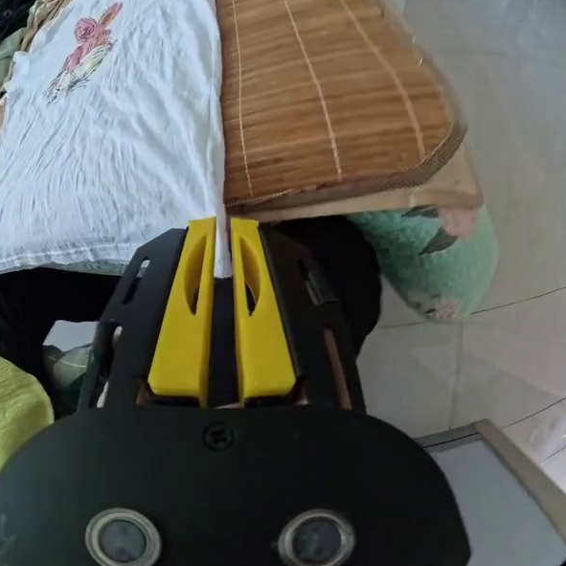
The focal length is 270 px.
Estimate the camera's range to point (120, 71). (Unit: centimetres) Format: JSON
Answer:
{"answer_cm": 25.6}
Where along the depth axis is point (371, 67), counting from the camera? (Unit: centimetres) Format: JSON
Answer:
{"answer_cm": 18.5}
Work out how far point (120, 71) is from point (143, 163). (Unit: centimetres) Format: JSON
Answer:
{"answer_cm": 21.1}
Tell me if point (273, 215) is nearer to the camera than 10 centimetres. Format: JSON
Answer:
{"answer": false}
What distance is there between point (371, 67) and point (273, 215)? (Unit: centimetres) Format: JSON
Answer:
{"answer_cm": 16.4}
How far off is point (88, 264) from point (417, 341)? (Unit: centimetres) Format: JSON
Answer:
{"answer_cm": 81.3}
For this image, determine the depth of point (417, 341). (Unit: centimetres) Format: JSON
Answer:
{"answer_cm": 74.8}
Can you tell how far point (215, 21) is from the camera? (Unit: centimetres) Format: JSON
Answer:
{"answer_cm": 21.8}
